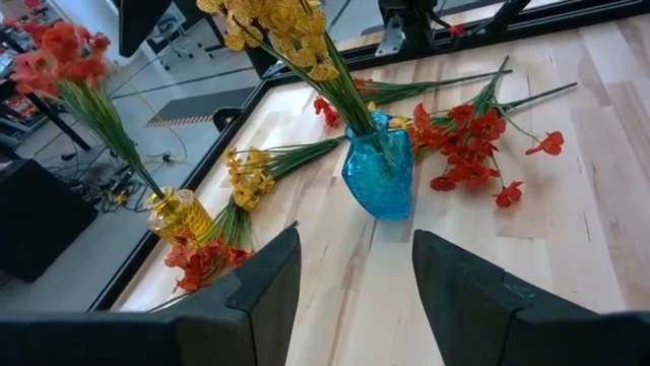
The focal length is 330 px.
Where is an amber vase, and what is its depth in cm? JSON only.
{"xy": [179, 218], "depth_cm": 44.3}
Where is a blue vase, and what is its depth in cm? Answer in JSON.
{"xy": [378, 167], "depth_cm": 34.4}
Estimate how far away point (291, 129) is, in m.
0.635
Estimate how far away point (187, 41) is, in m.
5.041
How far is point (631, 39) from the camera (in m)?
0.475
